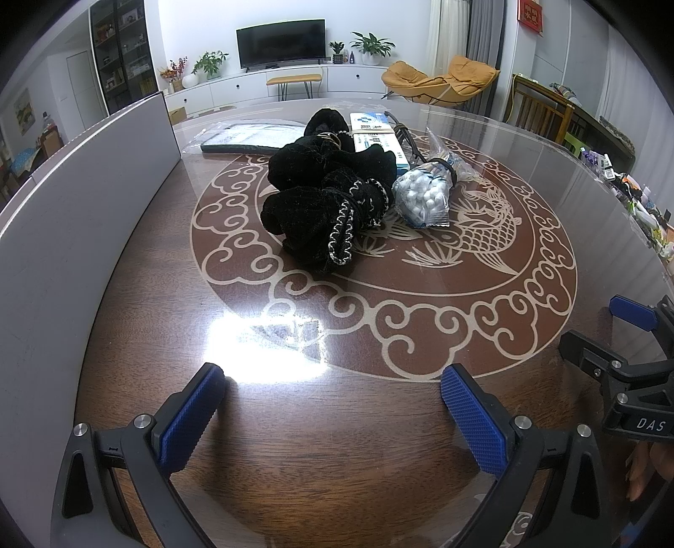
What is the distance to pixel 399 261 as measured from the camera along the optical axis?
0.502 feet

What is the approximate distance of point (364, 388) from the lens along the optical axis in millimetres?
110

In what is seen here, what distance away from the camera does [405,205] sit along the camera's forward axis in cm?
15.5

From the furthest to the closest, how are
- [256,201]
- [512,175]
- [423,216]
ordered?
[512,175], [256,201], [423,216]

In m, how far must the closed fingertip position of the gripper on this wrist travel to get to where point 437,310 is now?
0.06

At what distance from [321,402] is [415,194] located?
5.14 inches

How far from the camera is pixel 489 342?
120 millimetres

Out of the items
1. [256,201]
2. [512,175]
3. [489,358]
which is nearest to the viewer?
[489,358]

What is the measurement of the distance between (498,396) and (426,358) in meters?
0.04

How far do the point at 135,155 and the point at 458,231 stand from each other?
0.29 m

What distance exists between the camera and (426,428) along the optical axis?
9.8 centimetres

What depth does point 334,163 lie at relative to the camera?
15.3 cm

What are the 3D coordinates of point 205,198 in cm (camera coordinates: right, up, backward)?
(-11.0, 8.2, -19.9)

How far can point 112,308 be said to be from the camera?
135 millimetres

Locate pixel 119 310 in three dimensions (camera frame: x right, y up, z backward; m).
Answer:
(-0.144, -0.012, -0.134)

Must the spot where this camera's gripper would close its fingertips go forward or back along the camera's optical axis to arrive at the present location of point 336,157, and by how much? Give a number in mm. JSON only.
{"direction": "forward", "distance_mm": 20}

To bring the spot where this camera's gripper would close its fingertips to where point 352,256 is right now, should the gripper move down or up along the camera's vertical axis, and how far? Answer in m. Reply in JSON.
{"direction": "up", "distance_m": 0.057}

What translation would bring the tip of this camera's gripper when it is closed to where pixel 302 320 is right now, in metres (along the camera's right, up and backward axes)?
(-0.014, 0.021, 0.000)

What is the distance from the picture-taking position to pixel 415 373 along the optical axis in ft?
0.37

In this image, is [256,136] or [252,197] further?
[256,136]

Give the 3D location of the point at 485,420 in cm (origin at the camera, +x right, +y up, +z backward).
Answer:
(5.0, -4.1, -6.6)

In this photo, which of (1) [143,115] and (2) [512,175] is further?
(2) [512,175]

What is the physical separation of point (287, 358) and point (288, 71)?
9.120 ft

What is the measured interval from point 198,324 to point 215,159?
212 mm

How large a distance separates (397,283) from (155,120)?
0.961 ft

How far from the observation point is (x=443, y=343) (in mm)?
122

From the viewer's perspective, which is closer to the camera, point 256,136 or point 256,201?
point 256,201
